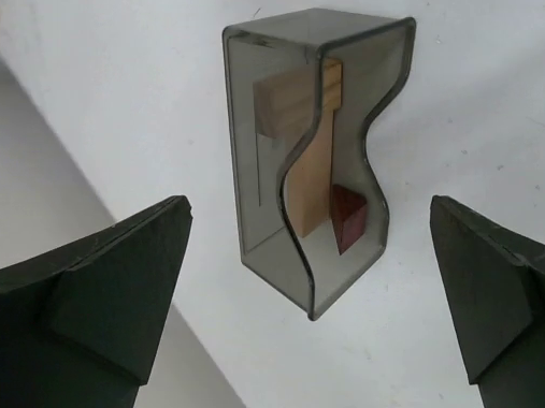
1. Compute the distance between the fingertips and the dark translucent bin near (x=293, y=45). Use cm.
7.2 centimeters
